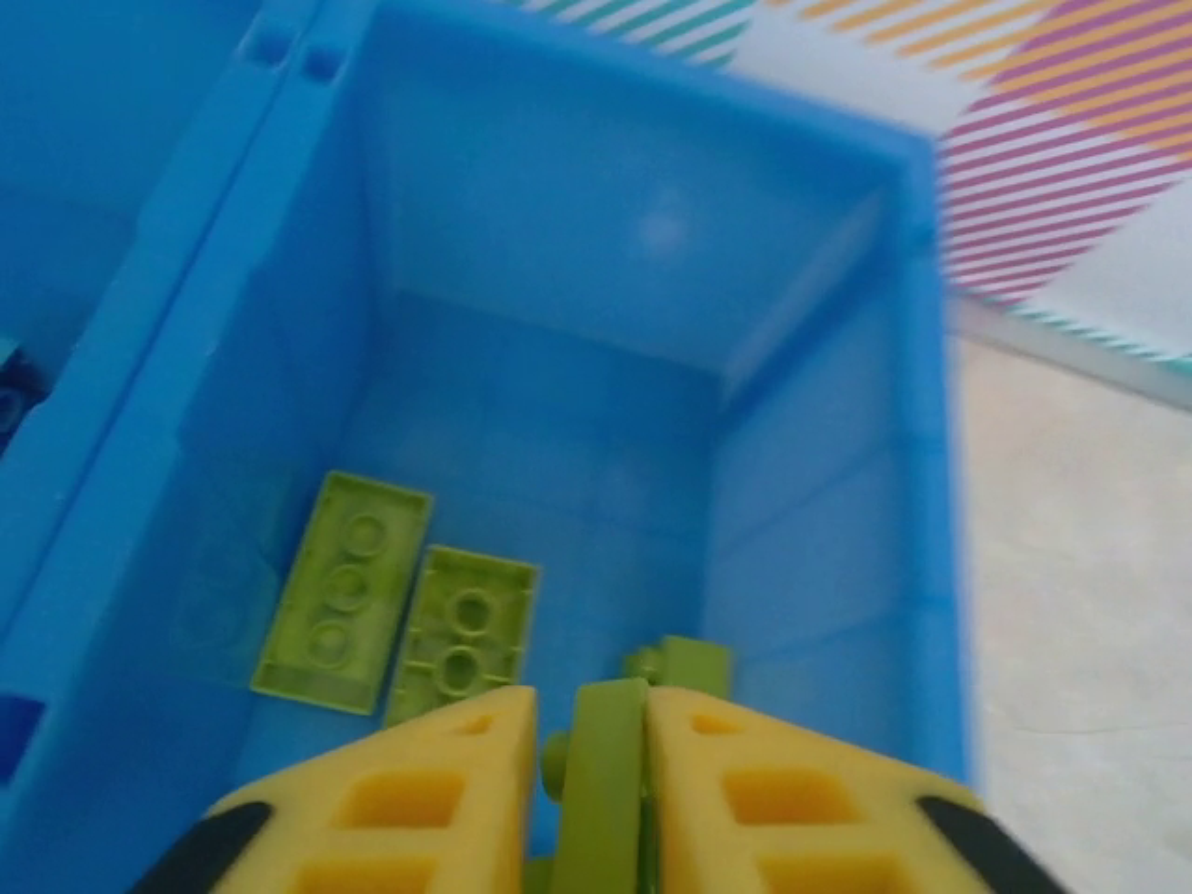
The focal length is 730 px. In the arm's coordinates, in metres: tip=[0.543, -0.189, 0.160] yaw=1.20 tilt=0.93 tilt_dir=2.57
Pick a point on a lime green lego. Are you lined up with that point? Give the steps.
Lime green lego: pixel (615, 783)
Spot straight below the gripper: (591, 726)
Gap right in the image ≈ 0.000 m
Gap up in the image ≈ -0.008 m
Image right, in the arm's axes = (cos(yaw), sin(yaw)) = (cos(1.20), sin(1.20)) = (0.362, 0.932)
Image up, in the arm's axes = (-sin(yaw), cos(yaw)) = (-0.932, 0.362)
Move = gap right · image right + gap up · image up = 0.000 · (0.362, 0.932) + (-0.008) · (-0.932, 0.362) = (0.007, -0.003) m
Goal = tip + move = (0.543, -0.189) + (0.007, -0.003) = (0.550, -0.192) m
Length of the move = √(0.007² + (-0.003)²) = 0.008 m
Lined up (within 0.02 m)? 0.008 < 0.02, so yes
